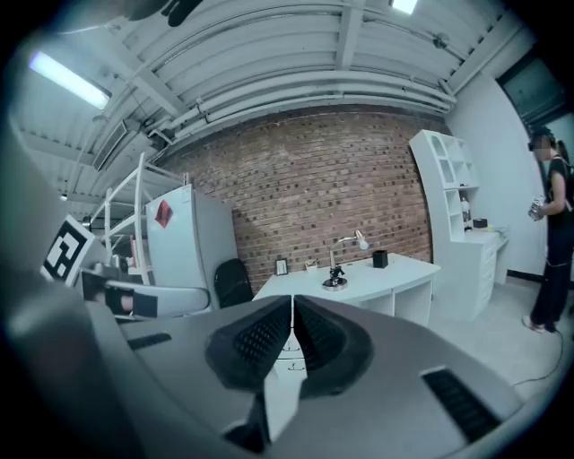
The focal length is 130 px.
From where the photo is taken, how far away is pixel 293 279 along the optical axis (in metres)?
1.065

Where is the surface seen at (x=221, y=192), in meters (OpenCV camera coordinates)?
(-0.741, -0.391, 1.345)

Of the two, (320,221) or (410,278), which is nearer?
(410,278)

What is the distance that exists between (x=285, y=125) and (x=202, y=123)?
95.6 cm

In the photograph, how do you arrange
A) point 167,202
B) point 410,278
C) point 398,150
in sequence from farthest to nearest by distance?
point 398,150 > point 167,202 > point 410,278

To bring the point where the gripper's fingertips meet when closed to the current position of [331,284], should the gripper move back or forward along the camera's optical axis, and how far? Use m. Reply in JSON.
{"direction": "forward", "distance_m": 0.649}

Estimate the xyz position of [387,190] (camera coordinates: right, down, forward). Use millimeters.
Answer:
(990, -391, 1195)

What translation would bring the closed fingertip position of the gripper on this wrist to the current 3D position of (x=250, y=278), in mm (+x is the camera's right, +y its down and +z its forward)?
(-399, 455, 1196)

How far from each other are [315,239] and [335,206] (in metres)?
0.372

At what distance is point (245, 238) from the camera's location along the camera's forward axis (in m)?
1.313

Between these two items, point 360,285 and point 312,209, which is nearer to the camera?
point 360,285

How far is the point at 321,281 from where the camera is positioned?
36.09 inches

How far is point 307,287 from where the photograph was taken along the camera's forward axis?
861mm

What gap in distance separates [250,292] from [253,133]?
1.709 m

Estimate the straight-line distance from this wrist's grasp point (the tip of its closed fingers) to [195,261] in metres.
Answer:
0.818

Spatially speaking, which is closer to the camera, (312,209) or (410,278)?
(410,278)

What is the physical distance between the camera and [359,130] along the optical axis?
1224 mm

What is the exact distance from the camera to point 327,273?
1041mm

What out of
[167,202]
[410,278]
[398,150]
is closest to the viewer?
[410,278]

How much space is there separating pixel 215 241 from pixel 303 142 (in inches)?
49.57

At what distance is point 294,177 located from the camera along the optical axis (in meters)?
1.279

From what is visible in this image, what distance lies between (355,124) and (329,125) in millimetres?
311

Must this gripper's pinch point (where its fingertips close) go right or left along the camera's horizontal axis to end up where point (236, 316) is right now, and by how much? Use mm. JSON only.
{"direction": "left", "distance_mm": 24}

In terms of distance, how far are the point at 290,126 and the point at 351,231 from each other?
1.297m

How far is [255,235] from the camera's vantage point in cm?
130.4

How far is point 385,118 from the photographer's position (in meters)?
1.191

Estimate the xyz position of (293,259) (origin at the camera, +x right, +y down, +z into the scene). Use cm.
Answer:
(3.0, 29.6, 126.8)
